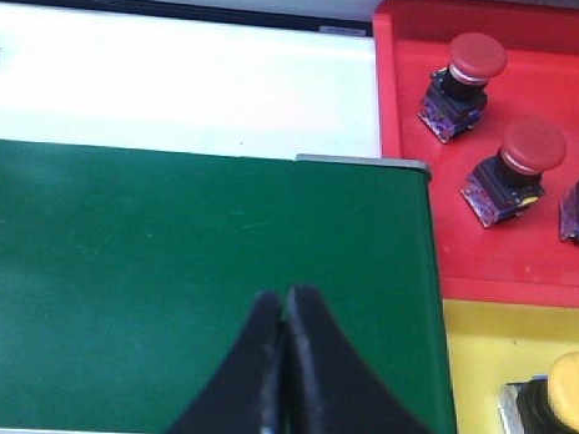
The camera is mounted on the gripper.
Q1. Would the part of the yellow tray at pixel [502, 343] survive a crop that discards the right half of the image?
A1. No

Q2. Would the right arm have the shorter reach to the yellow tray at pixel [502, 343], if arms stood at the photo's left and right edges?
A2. Yes

